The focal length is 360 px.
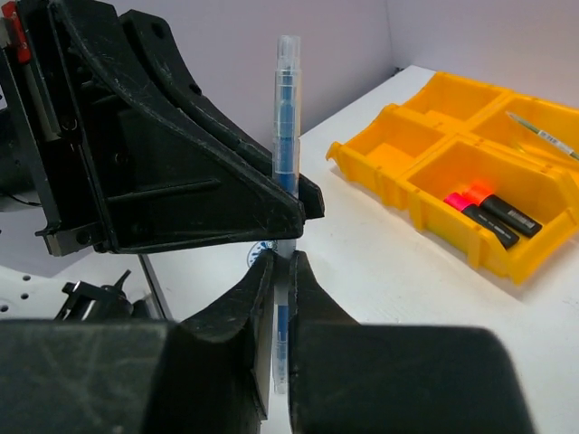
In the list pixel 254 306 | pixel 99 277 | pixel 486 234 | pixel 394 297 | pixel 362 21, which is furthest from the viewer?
pixel 362 21

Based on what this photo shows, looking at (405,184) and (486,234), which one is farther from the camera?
(405,184)

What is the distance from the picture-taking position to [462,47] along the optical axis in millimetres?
668

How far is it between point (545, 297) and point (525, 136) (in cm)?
26.1

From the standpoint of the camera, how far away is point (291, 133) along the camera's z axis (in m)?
0.127

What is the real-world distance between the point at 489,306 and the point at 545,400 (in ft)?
0.330

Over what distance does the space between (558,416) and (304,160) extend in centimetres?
52.0

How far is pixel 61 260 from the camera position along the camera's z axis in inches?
26.06

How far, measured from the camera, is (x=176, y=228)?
152 millimetres

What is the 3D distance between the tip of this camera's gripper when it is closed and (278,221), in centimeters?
2.4

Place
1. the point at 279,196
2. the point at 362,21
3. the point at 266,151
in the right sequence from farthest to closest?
the point at 362,21 → the point at 266,151 → the point at 279,196

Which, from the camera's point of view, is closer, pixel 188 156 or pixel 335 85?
pixel 188 156

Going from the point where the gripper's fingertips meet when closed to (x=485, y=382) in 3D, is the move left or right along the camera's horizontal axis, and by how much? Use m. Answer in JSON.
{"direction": "right", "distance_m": 0.022}

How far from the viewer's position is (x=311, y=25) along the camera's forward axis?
2.278 feet

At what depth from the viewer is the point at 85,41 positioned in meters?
0.129

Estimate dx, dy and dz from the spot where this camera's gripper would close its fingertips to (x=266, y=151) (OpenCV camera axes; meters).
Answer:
(-0.007, -0.046, 0.003)

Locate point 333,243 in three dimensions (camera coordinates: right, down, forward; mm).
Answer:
(53, 43, 529)

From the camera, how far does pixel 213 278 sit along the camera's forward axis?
21.78 inches

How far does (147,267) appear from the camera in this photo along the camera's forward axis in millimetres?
619

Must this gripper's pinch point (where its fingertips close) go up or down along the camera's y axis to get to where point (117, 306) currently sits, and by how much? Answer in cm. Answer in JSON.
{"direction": "down", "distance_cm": 8.7}

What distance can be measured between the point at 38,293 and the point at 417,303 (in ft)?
1.396

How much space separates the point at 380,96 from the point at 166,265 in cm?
55.0

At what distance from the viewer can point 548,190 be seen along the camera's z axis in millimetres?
409

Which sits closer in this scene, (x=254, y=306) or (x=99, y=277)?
(x=254, y=306)

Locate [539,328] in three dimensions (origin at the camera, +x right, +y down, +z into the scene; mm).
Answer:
(254, 120, 367)

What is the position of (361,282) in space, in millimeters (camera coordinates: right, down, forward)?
(85, 90, 470)

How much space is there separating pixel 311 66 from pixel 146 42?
0.634m
